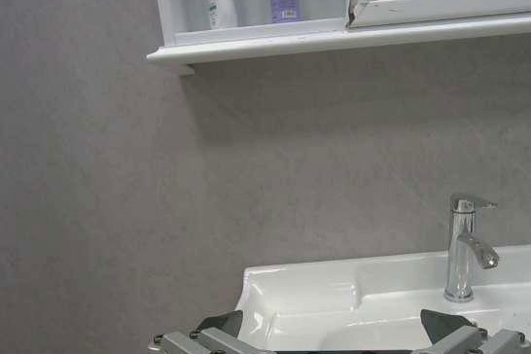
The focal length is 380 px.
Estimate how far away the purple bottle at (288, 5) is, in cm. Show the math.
True size ≈ 4.3 cm
Edge pixels: (271, 7), (299, 5)
Apparent size = √((299 - 271)² + (7 - 5)²) = 28 px
Distance from the camera = focal length · true size / apparent size = 380 · 4.3 / 28 = 58.4 cm
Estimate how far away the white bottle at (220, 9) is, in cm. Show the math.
True size ≈ 4.0 cm
Edge pixels: (208, 10), (234, 9)
Apparent size = √((234 - 208)² + (10 - 9)²) = 26 px
Distance from the camera = focal length · true size / apparent size = 380 · 4.0 / 26 = 58.5 cm
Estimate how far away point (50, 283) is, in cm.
76.9
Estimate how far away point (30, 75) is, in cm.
67.2
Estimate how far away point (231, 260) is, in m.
0.750
